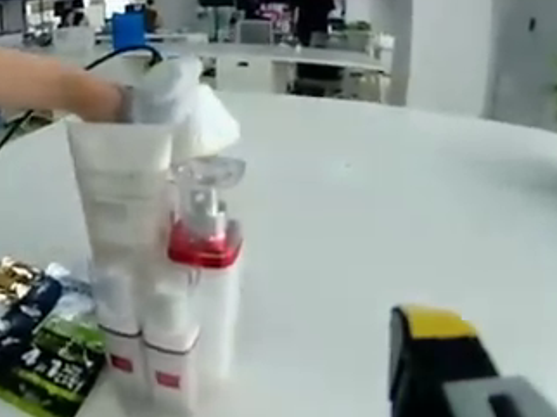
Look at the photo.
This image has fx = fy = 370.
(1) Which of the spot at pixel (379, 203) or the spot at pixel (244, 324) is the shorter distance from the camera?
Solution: spot at pixel (244, 324)
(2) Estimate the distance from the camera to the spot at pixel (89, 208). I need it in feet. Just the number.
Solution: 0.6
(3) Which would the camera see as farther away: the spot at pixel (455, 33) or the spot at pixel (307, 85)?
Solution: spot at pixel (307, 85)
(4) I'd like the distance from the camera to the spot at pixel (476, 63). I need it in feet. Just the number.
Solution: 7.6
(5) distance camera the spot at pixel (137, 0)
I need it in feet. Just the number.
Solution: 14.1
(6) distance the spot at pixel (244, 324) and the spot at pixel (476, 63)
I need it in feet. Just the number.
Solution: 9.2
